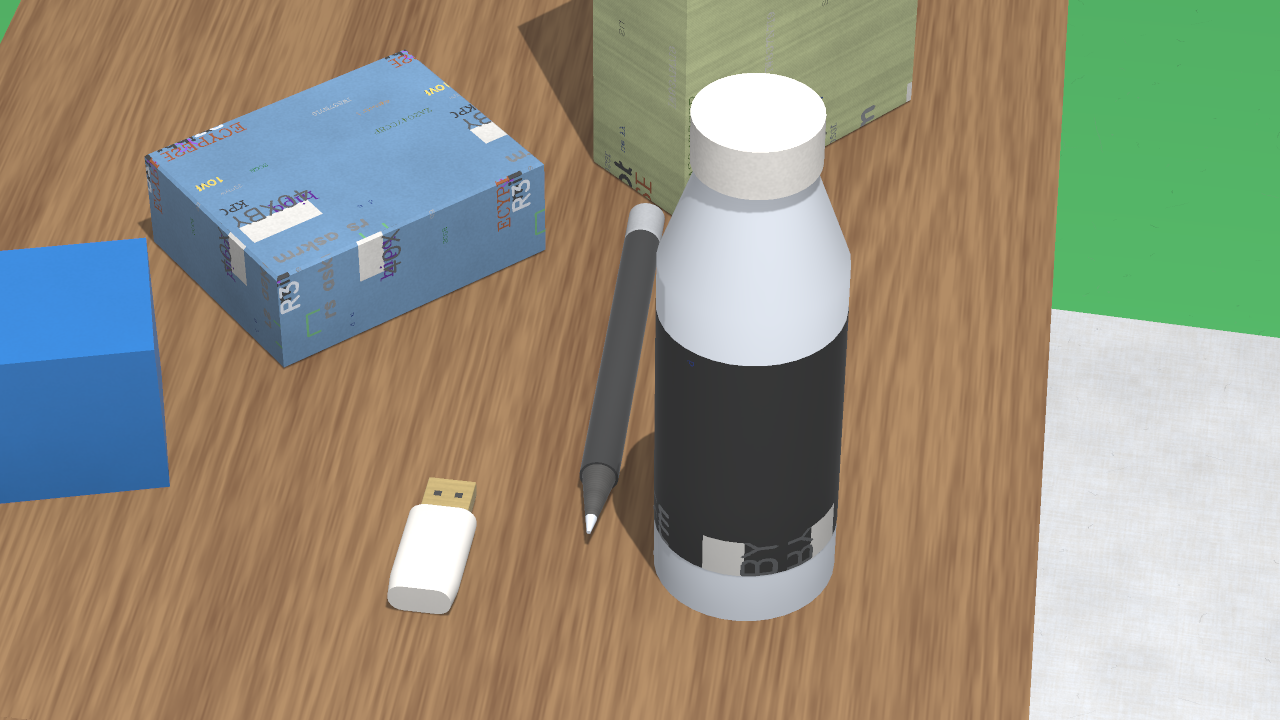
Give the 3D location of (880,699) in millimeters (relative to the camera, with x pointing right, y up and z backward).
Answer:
(57, -80, -796)

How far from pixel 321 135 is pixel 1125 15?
8.553 ft

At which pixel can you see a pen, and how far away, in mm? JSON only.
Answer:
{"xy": [620, 359], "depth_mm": 875}

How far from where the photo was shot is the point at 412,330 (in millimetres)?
900

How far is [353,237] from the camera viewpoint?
0.881 m

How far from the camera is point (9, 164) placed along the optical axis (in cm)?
95.5

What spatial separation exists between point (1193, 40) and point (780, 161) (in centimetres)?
273.5

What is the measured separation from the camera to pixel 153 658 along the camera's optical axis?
0.805 meters

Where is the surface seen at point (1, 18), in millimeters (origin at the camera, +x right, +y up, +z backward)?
(-647, 346, -3428)

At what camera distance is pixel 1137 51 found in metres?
3.391

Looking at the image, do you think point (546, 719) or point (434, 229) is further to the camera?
point (434, 229)

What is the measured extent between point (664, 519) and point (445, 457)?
0.076m

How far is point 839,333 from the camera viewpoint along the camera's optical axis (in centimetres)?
77.3

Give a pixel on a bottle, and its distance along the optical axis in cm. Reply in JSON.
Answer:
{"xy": [750, 357], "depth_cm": 76.2}

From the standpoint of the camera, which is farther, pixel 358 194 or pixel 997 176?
pixel 997 176

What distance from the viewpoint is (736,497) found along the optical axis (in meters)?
0.790

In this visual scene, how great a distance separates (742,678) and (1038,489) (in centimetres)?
10.1

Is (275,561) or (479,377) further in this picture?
(479,377)

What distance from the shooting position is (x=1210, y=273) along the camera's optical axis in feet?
10.230
